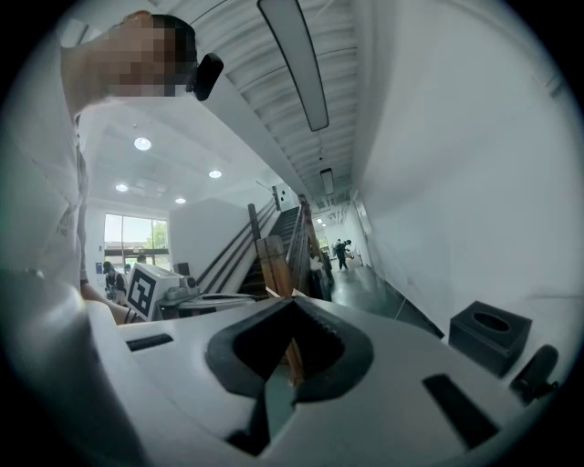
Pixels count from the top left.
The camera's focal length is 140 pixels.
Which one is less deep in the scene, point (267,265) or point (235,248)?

Point (267,265).

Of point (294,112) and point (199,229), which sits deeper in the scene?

Point (199,229).

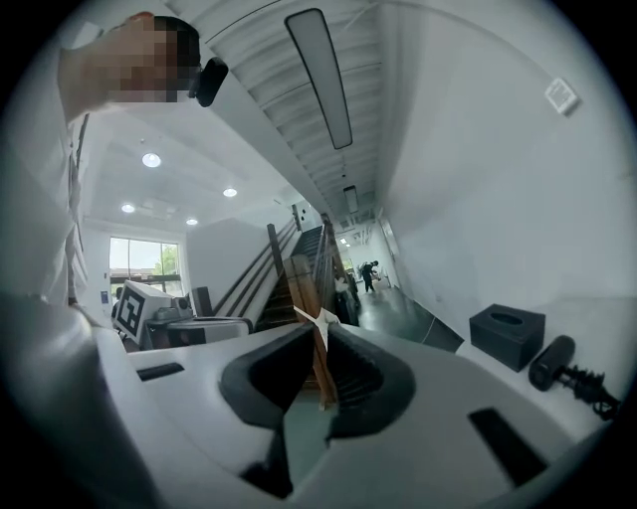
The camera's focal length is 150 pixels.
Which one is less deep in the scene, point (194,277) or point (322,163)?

Point (194,277).

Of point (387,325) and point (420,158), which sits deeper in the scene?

Point (387,325).

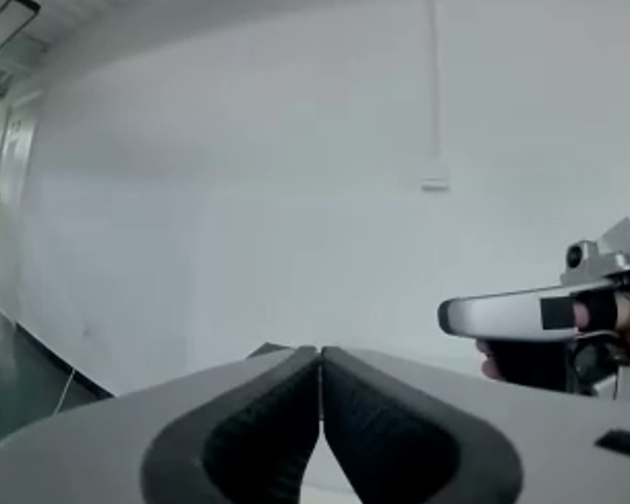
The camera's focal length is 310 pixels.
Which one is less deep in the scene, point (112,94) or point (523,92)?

Point (523,92).

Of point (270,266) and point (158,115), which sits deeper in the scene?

Point (158,115).

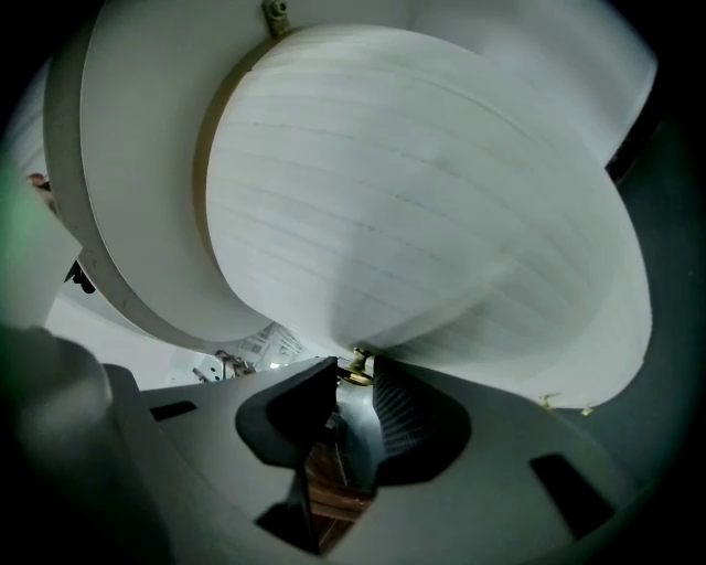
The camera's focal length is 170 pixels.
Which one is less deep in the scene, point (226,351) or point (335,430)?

Point (335,430).

